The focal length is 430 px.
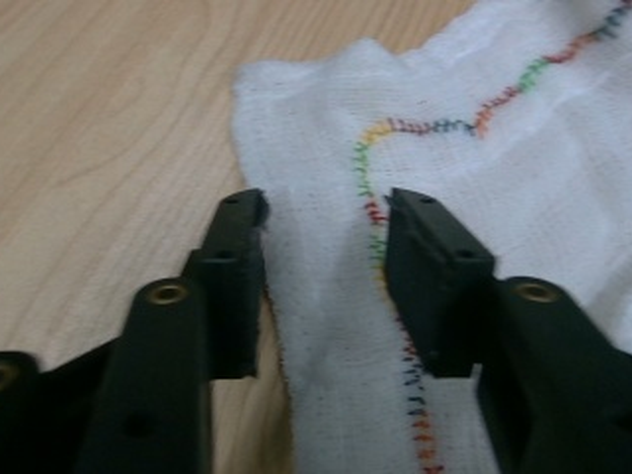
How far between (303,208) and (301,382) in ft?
0.13

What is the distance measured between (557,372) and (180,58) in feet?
0.42

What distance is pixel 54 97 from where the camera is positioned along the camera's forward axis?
0.12m

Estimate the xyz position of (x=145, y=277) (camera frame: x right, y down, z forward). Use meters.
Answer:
(-0.044, 0.010, 0.109)

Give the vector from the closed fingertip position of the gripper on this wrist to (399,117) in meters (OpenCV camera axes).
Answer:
(0.018, -0.034, 0.005)

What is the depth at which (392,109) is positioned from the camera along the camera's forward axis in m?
0.12

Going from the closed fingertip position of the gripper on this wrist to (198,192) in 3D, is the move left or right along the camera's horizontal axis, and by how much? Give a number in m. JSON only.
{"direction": "left", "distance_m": 0.037}

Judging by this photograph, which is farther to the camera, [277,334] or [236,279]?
[277,334]

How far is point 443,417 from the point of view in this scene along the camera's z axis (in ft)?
0.29

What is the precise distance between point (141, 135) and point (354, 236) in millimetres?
70

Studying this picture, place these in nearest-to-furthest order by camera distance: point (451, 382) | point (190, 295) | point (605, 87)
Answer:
1. point (190, 295)
2. point (451, 382)
3. point (605, 87)

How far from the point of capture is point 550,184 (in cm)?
11.1

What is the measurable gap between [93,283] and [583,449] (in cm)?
10.5

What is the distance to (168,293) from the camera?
7.2cm

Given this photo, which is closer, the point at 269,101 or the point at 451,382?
the point at 451,382

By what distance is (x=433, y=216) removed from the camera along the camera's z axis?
88 mm

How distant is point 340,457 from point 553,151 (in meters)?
0.09

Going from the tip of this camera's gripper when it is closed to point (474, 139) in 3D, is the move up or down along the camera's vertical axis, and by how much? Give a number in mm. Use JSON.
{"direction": "up", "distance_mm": 28}

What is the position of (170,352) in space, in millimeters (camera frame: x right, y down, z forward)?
(-21, 16, 59)

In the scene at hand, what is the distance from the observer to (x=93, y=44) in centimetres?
13.1

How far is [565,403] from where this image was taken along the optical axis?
0.05 m

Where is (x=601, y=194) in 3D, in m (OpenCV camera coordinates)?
(0.071, -0.011, 0.109)

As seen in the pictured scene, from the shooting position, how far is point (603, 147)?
0.368ft

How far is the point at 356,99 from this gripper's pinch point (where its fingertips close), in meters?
0.04

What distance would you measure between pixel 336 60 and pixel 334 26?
0.02 meters

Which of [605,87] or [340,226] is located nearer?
[340,226]

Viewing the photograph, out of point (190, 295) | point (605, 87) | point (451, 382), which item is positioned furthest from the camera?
point (605, 87)
